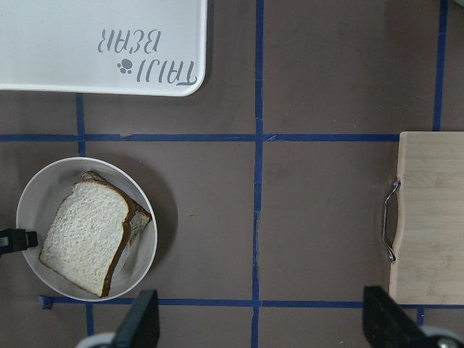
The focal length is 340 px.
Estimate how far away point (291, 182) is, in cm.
46.3
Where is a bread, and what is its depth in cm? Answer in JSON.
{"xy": [97, 220], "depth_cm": 44.7}
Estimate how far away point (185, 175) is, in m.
0.465
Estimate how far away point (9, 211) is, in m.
0.479
